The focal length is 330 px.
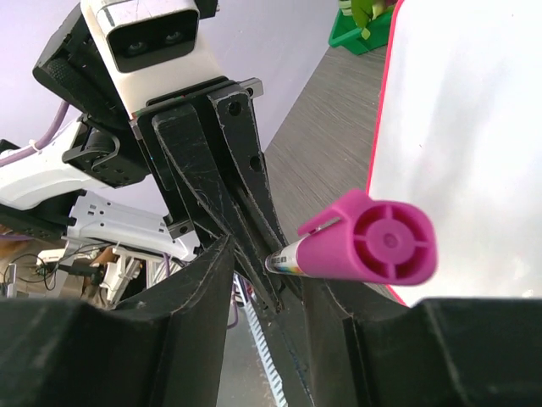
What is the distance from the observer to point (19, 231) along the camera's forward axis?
431 mm

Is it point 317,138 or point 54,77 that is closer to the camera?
point 54,77

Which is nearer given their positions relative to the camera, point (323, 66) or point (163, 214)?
point (323, 66)

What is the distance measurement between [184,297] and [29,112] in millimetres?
783

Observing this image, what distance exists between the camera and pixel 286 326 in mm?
537

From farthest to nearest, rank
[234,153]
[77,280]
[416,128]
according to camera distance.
[77,280], [416,128], [234,153]

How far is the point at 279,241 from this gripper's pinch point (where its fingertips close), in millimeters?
38

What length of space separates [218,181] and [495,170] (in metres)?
0.175

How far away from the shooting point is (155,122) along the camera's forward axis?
0.171 meters

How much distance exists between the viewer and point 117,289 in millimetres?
1322

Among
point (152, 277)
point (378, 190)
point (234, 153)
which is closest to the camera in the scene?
point (234, 153)

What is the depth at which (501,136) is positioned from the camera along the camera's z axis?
0.201m

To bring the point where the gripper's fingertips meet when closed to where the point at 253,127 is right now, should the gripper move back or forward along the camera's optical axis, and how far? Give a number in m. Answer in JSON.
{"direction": "forward", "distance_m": 0.038}

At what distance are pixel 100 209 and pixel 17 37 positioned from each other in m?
0.397

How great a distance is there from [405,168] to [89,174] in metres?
0.296

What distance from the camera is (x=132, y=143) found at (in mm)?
281

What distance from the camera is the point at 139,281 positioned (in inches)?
55.25

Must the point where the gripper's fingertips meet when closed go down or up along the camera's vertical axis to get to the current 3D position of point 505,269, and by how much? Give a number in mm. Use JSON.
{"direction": "down", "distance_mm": 29}

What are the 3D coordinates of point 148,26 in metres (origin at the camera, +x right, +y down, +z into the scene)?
(-0.054, -0.077, 0.143)

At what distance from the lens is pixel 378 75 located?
55.5 centimetres

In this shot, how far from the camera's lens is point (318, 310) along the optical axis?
0.086 meters

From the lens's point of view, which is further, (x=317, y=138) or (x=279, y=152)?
(x=279, y=152)

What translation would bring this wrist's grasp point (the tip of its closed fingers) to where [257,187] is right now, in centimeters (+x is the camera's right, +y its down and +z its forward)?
(-0.5, -2.7, 4.1)

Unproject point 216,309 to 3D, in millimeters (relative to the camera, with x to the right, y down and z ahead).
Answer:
(-16, 31, 96)

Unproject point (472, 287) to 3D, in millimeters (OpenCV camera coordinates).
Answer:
(164, 69, 269)

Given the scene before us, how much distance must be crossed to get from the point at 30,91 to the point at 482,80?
766 millimetres

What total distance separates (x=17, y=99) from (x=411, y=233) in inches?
32.31
